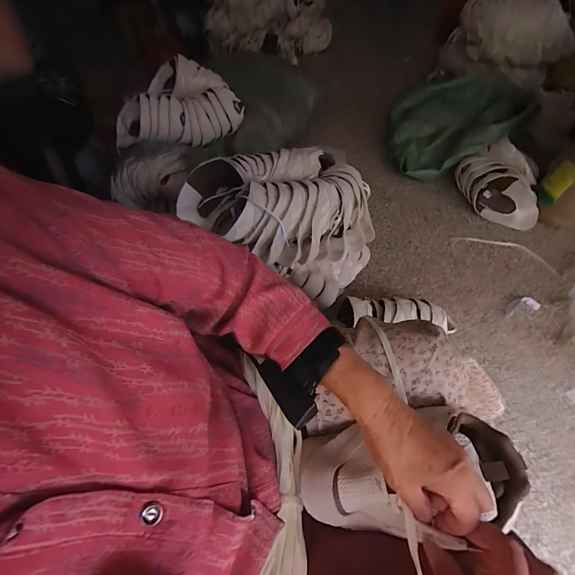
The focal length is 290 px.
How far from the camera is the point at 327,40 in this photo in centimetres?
143.1

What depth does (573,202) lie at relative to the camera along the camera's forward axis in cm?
93.4

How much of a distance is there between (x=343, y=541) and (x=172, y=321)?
0.939 ft

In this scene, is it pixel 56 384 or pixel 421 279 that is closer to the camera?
pixel 56 384

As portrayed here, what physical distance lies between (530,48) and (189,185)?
1.454 metres

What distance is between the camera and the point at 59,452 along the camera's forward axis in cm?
16.7

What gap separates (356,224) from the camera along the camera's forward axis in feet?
2.402

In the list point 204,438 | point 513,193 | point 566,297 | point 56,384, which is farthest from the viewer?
point 513,193

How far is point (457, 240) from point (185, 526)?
3.546ft

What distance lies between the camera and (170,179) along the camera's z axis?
0.885m

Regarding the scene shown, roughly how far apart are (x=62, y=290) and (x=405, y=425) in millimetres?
279

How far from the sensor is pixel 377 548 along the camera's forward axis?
0.292m

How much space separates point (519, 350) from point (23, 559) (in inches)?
39.91

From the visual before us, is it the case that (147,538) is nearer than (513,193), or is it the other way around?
(147,538)

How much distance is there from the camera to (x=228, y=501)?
0.240 metres

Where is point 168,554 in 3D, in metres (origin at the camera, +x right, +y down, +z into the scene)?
(-0.071, 0.159, 0.173)

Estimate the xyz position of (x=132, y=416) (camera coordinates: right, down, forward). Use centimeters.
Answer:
(-10.4, 8.7, 19.5)

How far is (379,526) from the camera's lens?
305mm

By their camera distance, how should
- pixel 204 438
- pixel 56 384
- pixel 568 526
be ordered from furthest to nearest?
1. pixel 568 526
2. pixel 204 438
3. pixel 56 384

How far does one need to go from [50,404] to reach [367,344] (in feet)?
1.019

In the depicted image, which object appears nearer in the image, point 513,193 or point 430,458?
point 430,458

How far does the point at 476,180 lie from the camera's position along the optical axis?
3.306ft

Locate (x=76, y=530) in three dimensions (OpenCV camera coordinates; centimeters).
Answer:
(-11.8, 13.6, 16.3)
